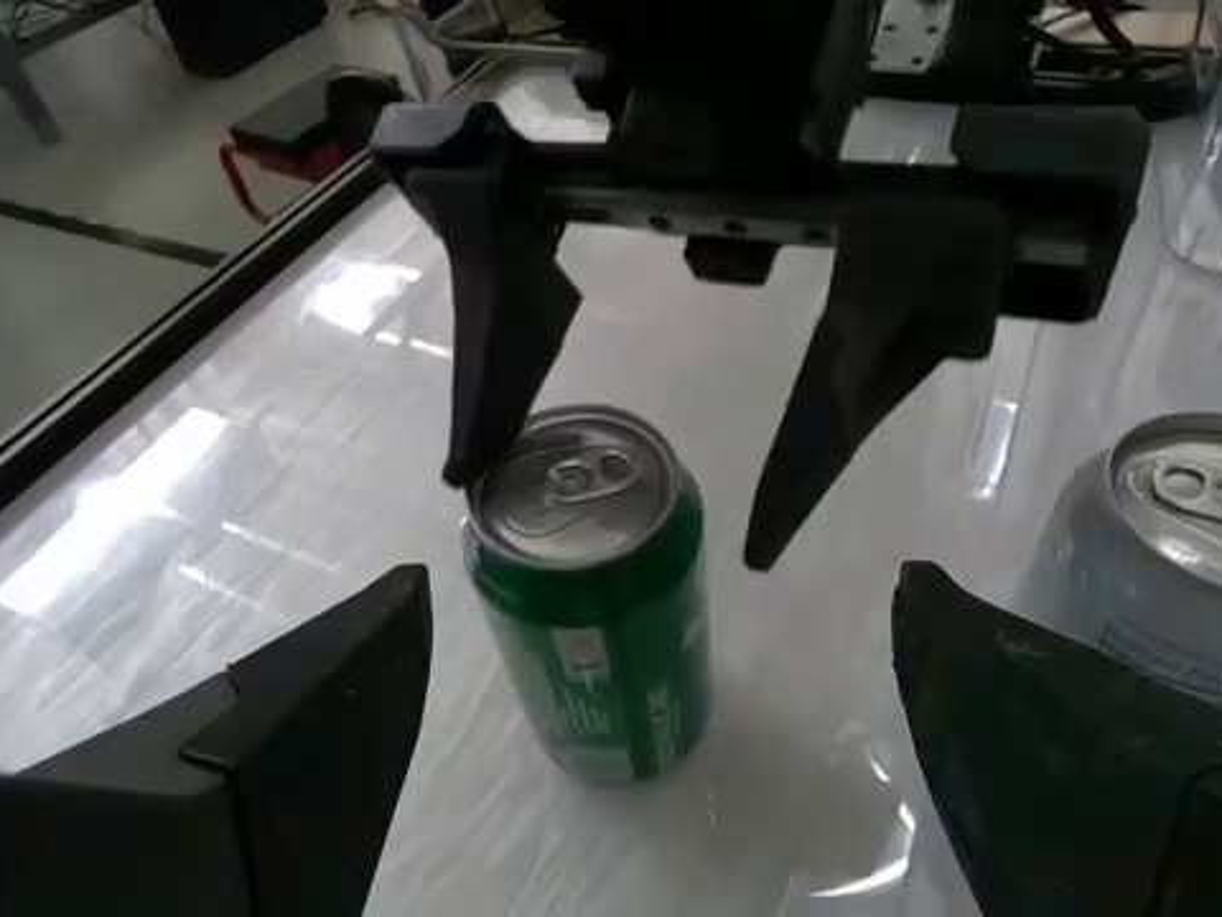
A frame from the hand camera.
(1) Mirror the photo across its vertical centre line. From the silver-grey can at x=1218, y=566, which way is the green can at x=591, y=620 now, left or right?
A: right
B: left
Solution: A
(2) If a crop box centered on the green can at x=591, y=620 were slid until it was centered on the silver-grey can at x=1218, y=566, would it slide right or left?
A: right
B: left
Solution: A
